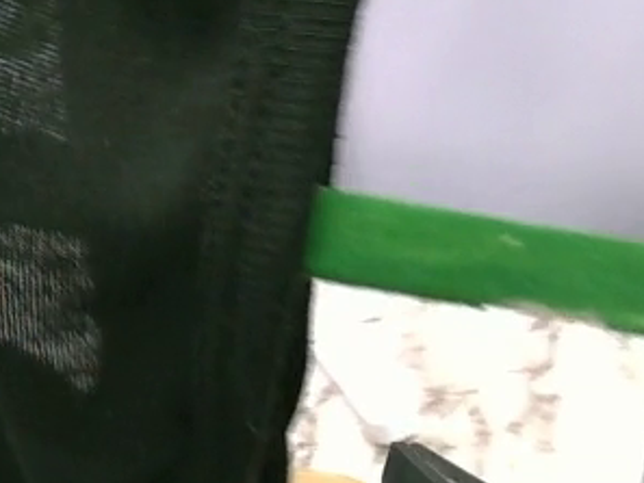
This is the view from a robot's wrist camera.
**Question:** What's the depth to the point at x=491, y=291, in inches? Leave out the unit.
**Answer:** 4.9

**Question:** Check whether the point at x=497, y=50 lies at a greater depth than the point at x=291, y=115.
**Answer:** yes

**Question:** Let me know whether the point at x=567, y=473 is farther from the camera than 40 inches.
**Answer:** no

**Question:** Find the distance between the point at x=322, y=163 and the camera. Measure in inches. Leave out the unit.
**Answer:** 4.9

